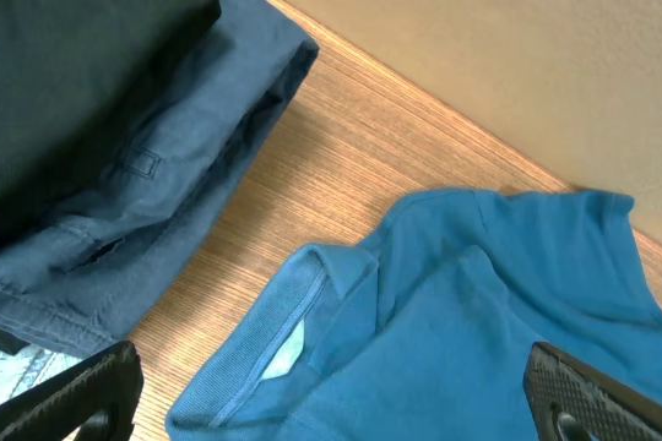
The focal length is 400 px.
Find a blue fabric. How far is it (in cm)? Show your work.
Position in the image: (68, 288)
Edge pixels: (7, 331), (307, 36)
Size in the image = sqrt((307 - 7)**2 + (331 - 36)**2) = 421 px
Physical size ~ 22.8 cm
Distance from the camera = focal length * physical size / size in the image = 400 * 22.8 / 421 = 21.7 cm
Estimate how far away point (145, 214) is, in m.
0.215
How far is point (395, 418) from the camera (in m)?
0.298
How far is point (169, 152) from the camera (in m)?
0.218
